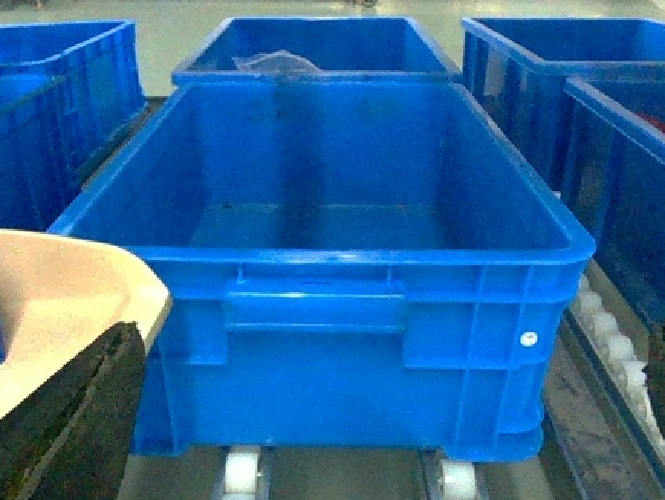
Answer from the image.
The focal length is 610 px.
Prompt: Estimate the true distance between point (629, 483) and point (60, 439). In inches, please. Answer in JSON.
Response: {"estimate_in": 15.9}

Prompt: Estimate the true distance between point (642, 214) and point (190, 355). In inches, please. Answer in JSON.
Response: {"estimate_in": 17.6}

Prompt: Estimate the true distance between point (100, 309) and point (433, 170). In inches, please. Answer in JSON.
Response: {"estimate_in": 20.7}

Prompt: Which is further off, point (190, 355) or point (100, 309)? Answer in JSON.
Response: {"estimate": "point (190, 355)"}

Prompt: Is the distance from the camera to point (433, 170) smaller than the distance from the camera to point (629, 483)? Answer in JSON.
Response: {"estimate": false}

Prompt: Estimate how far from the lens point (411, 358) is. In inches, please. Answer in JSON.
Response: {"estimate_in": 14.8}

